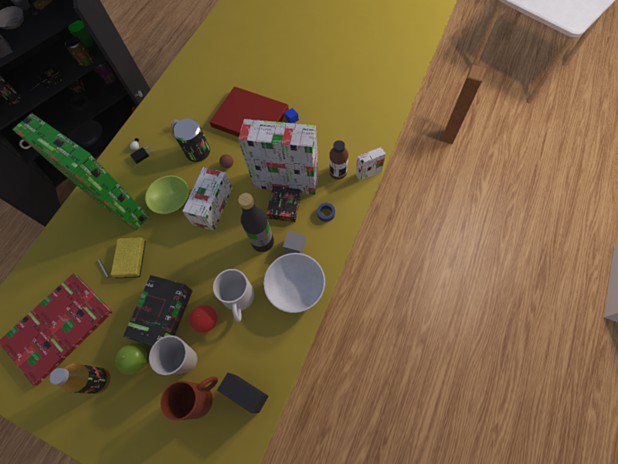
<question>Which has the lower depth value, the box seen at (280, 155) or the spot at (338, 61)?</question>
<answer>the box seen at (280, 155)</answer>
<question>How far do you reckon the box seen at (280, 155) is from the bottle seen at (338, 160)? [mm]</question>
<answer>168mm</answer>
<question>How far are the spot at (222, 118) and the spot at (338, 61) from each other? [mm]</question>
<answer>434mm</answer>
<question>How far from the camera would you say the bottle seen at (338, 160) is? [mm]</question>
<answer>1014mm</answer>
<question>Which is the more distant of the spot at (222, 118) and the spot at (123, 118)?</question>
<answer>the spot at (123, 118)</answer>
